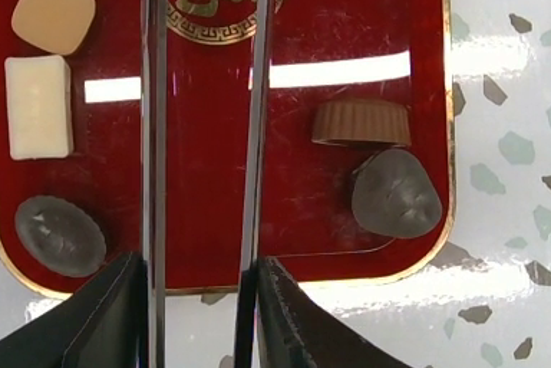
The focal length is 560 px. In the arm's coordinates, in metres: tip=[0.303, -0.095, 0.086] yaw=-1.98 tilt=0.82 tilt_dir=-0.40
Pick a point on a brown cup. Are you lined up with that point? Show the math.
Brown cup: pixel (362, 120)
Where the gripper would land if it went straight down: (206, 232)
Gap right in the image: about 0.055 m
Gap up in the image: about 0.042 m
Image right, in the arm's axes = (cos(yaw), sin(yaw)) = (cos(-1.98), sin(-1.98)) = (-0.398, -0.917)
Image up, in the arm's axes = (-sin(yaw), cos(yaw)) = (0.917, -0.398)
Move = gap right * image right + gap up * image up = 0.055 * (-0.398, -0.917) + 0.042 * (0.917, -0.398) = (0.017, -0.067) m
Target = tip + move = (0.303, -0.095) + (0.017, -0.067) = (0.320, -0.162) m
Length of the move = sqrt(0.017^2 + (-0.067)^2) = 0.069 m
Lined up (within 0.02 m)? 0.069 >= 0.02, so no
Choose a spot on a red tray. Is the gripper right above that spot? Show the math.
Red tray: pixel (207, 212)
Where the gripper would land if it went straight down: (206, 232)
Gap right in the image: about 0.001 m
Gap up in the image: about 0.008 m
Image right, in the arm's axes = (cos(yaw), sin(yaw)) = (cos(-1.98), sin(-1.98)) = (-0.398, -0.917)
Image up, in the arm's axes = (-sin(yaw), cos(yaw)) = (0.917, -0.398)
Move = gap right * image right + gap up * image up = 0.001 * (-0.398, -0.917) + 0.008 * (0.917, -0.398) = (0.007, -0.004) m
Target = tip + move = (0.303, -0.095) + (0.007, -0.004) = (0.310, -0.099) m
Length of the move = sqrt(0.007^2 + (-0.004)^2) = 0.008 m
Lined up (within 0.02 m)? 0.008 < 0.02, so yes
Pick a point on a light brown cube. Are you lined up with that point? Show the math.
Light brown cube: pixel (55, 13)
Where the gripper would land if it went straight down: (206, 232)
Gap right in the image: about -0.055 m
Gap up in the image: about 0.081 m
Image right, in the arm's axes = (cos(yaw), sin(yaw)) = (cos(-1.98), sin(-1.98)) = (-0.398, -0.917)
Image up, in the arm's axes = (-sin(yaw), cos(yaw)) = (0.917, -0.398)
Move = gap right * image right + gap up * image up = -0.055 * (-0.398, -0.917) + 0.081 * (0.917, -0.398) = (0.096, 0.018) m
Target = tip + move = (0.303, -0.095) + (0.096, 0.018) = (0.399, -0.077) m
Length of the move = sqrt(0.096^2 + 0.018^2) = 0.098 m
Lined up (within 0.02 m)? 0.098 >= 0.02, so no
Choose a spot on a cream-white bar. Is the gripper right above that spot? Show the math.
Cream-white bar: pixel (39, 107)
Where the gripper would land if it went straight down: (206, 232)
Gap right in the image: about -0.058 m
Gap up in the image: about 0.047 m
Image right, in the arm's axes = (cos(yaw), sin(yaw)) = (cos(-1.98), sin(-1.98)) = (-0.398, -0.917)
Image up, in the arm's axes = (-sin(yaw), cos(yaw)) = (0.917, -0.398)
Move = gap right * image right + gap up * image up = -0.058 * (-0.398, -0.917) + 0.047 * (0.917, -0.398) = (0.066, 0.034) m
Target = tip + move = (0.303, -0.095) + (0.066, 0.034) = (0.369, -0.061) m
Length of the move = sqrt(0.066^2 + 0.034^2) = 0.074 m
Lined up (within 0.02 m)? 0.074 >= 0.02, so no
